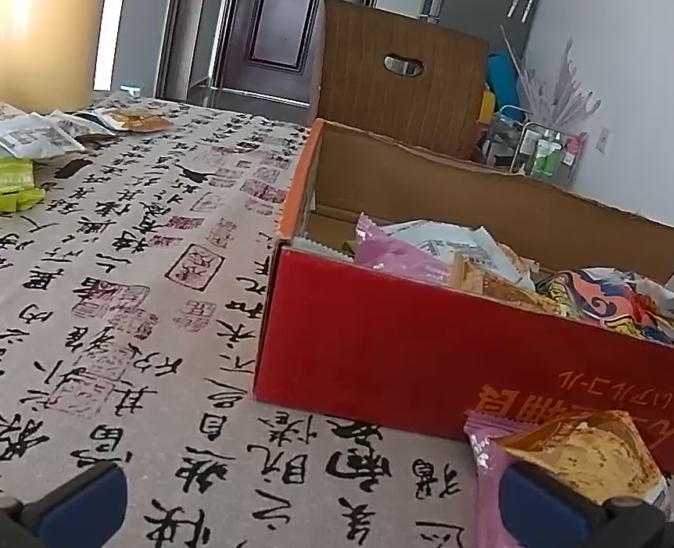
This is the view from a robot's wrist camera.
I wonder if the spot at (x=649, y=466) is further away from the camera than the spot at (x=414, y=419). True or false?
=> false
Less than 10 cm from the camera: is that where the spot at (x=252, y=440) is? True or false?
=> false
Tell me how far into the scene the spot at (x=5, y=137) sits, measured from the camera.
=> 35.3 cm
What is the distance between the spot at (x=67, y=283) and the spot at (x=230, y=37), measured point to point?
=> 469.7 cm
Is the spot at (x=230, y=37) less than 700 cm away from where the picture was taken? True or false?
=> true
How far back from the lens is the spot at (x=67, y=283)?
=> 27.7 cm
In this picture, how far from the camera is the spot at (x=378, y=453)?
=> 22.2 cm
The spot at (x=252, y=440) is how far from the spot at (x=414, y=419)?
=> 6.7 cm
